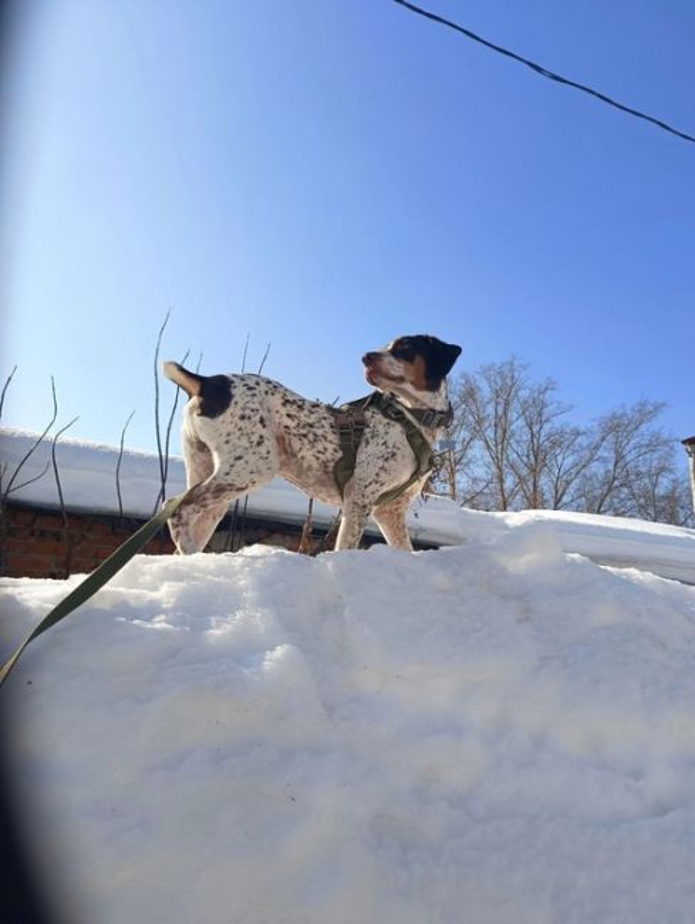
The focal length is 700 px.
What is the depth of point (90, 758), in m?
0.705
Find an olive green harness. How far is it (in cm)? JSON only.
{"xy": [391, 412], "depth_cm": 161.8}
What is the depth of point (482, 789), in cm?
76.2
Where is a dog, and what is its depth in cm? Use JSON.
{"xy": [314, 442], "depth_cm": 165.5}
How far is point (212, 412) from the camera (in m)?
1.615
